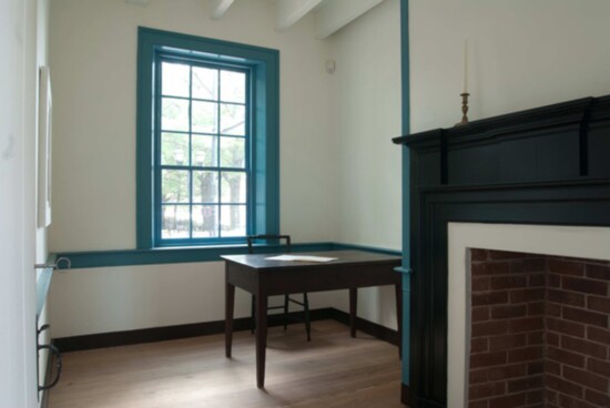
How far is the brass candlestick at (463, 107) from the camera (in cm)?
230.1
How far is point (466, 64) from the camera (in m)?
2.383
